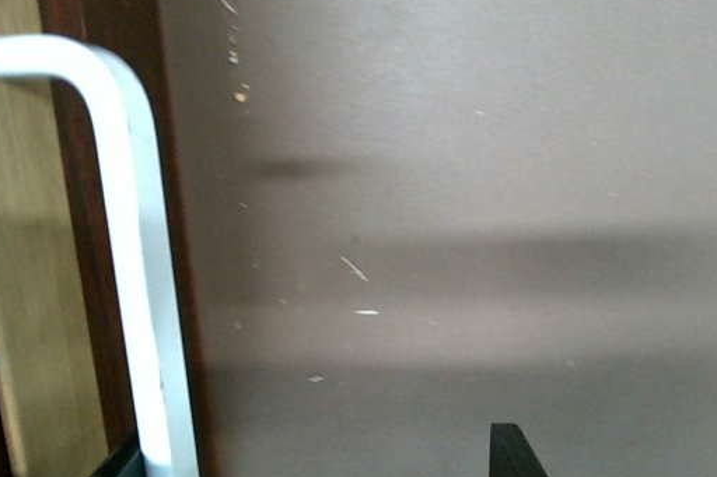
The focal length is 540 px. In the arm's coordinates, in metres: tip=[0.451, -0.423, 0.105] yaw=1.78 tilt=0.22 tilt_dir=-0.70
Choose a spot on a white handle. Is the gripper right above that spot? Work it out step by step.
White handle: at (111, 88)
Spot straight below the gripper: (384, 305)
Offset right in the picture ≈ -0.041 m
Offset up in the picture ≈ 0.102 m
Picture right, in the arm's axes = (cos(yaw), sin(yaw)) = (cos(1.78), sin(1.78)) = (-0.208, 0.978)
Picture up, in the arm's axes = (-sin(yaw), cos(yaw)) = (-0.978, -0.208)
Move = offset right × picture right + offset up × picture up = -0.041 × (-0.208, 0.978) + 0.102 × (-0.978, -0.208) = (-0.091, -0.061) m
Target = tip + move = (0.451, -0.423) + (-0.091, -0.061) = (0.360, -0.484) m
Length of the move = √((-0.091)² + (-0.061)²) = 0.110 m
Lined up (within 0.02 m)? 0.110 ≥ 0.02, so no
